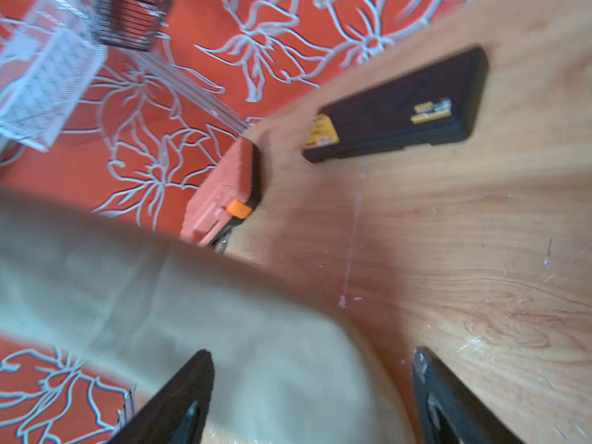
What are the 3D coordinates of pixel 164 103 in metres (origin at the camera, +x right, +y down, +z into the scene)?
(-0.354, -0.302, 0.725)

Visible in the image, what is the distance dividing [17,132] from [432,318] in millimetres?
743

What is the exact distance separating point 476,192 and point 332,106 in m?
0.268

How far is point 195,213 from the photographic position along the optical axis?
635 millimetres

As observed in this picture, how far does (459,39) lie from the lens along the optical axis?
29.4 centimetres

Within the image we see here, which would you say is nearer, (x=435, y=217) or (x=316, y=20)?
(x=435, y=217)

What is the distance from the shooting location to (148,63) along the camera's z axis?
2.281 ft

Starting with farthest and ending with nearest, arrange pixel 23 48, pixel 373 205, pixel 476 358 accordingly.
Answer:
pixel 23 48
pixel 373 205
pixel 476 358

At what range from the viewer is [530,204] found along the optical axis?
17.9 centimetres

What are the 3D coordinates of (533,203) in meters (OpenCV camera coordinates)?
(0.177, -0.013, 0.178)

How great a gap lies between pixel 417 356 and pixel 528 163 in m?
0.196

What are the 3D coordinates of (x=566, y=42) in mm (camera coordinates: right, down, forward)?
(232, -143, 200)

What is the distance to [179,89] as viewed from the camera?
0.742 meters

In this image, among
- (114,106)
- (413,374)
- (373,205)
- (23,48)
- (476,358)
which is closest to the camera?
(413,374)

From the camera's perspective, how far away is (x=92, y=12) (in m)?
0.548

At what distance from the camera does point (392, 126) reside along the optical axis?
0.941 feet

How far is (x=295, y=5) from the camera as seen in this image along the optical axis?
45.4cm

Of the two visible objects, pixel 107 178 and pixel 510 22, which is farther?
pixel 107 178

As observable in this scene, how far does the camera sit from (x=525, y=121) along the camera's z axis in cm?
20.2

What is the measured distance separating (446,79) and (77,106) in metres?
0.754

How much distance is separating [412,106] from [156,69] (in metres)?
0.705

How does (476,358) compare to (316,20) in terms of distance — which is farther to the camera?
(316,20)

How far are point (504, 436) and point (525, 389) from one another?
14.3cm
